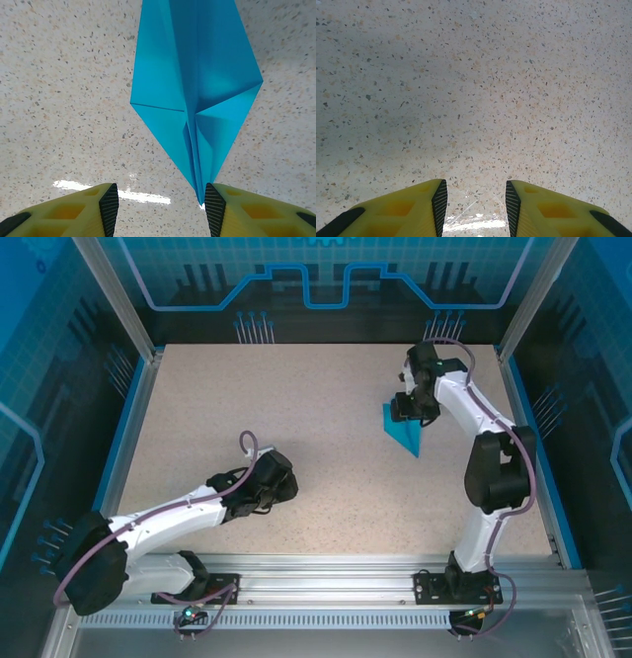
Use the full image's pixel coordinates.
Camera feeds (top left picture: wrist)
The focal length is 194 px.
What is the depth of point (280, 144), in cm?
18.8
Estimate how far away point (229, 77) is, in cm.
15.6
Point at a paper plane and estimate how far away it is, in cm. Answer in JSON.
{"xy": [197, 84], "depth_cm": 16.1}
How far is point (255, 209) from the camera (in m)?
0.069
